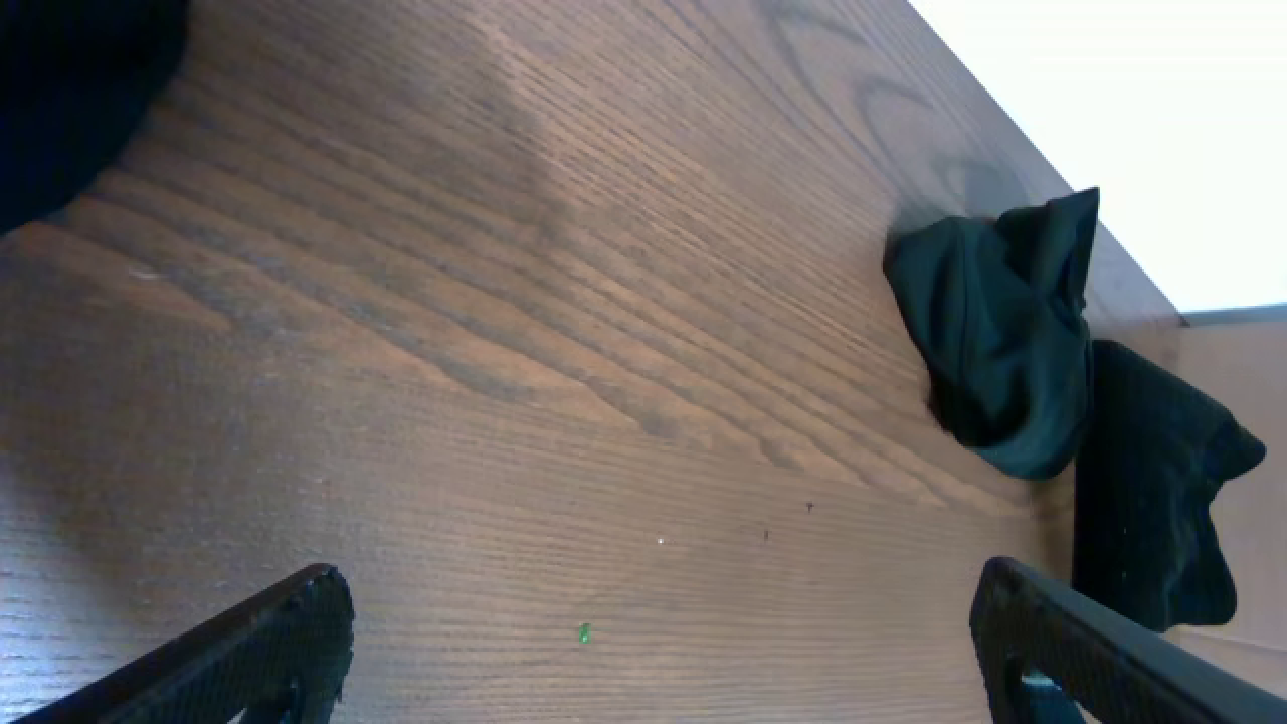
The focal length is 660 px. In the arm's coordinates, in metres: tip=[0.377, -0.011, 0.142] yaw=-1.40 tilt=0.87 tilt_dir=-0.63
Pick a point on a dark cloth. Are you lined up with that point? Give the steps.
Dark cloth: at (91, 51)
Going straight down, the gripper lands at: (338, 501)
Offset right in the picture ≈ -0.071 m
Offset up in the picture ≈ 0.117 m
Picture right, in the arm's axes = (cos(yaw), sin(yaw)) = (cos(-1.40), sin(-1.40)) = (0.170, -0.985)
Picture up, in the arm's axes = (-sin(yaw), cos(yaw)) = (0.985, 0.170)
Move = offset right × picture right + offset up × picture up = -0.071 × (0.170, -0.985) + 0.117 × (0.985, 0.170) = (0.103, 0.090) m
New position = tip + move = (0.377, -0.011) + (0.103, 0.090) = (0.480, 0.079) m
Distance to move = √(0.103² + 0.090²) = 0.137 m
Lined up (within 0.02 m)? 0.137 ≥ 0.02, so no
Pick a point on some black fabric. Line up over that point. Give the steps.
Black fabric: at (986, 278)
Going straight down, the gripper lands at: (338, 501)
Offset right in the picture ≈ 0.404 m
Offset up in the picture ≈ 0.131 m
Picture right, in the arm's axes = (cos(yaw), sin(yaw)) = (cos(-1.40), sin(-1.40)) = (0.170, -0.985)
Picture up, in the arm's axes = (-sin(yaw), cos(yaw)) = (0.985, 0.170)
Move = offset right × picture right + offset up × picture up = 0.404 × (0.170, -0.985) + 0.131 × (0.985, 0.170) = (0.198, -0.376) m
New position = tip + move = (0.377, -0.011) + (0.198, -0.376) = (0.575, -0.387) m
Distance to move = √(0.198² + (-0.376)²) = 0.425 m
Lined up to begin with (within 0.02 m)? 0.425 ≥ 0.02, so no
